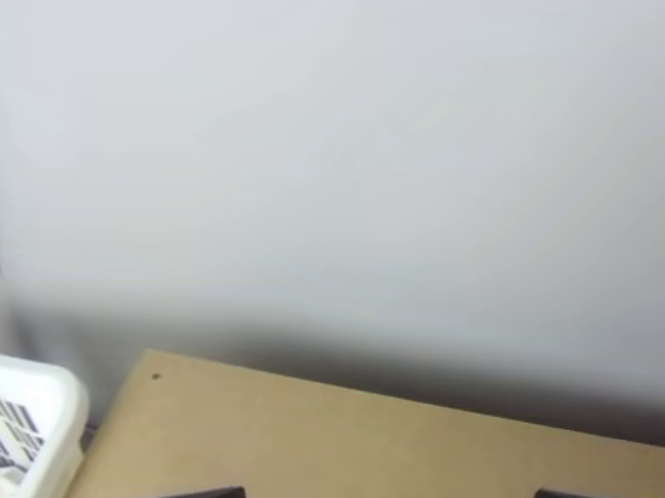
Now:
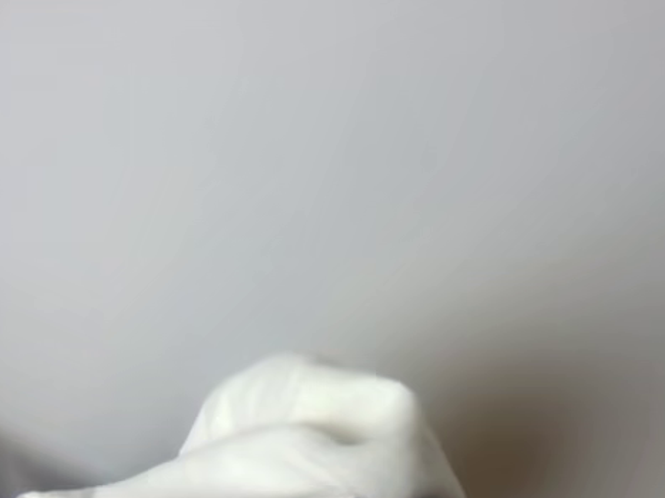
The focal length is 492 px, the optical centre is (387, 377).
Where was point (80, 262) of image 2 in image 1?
[172, 18]
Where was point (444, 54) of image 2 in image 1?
out of view
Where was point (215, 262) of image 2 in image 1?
out of view
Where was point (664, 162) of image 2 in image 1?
out of view
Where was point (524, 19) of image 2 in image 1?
out of view
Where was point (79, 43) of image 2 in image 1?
out of view
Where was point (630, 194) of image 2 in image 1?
out of view
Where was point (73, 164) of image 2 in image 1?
out of view
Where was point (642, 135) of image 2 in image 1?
out of view
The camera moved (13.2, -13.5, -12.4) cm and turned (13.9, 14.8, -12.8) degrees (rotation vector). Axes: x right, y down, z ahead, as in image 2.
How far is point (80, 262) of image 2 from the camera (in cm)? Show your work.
Same point in image 1: (172, 18)
Lens distortion: too large to triangulate
Depth by eye ≈ 43.3 cm
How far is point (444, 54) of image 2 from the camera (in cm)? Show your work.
Same point in image 1: out of view, so can't triangulate
Depth by eye ≈ 31.6 cm
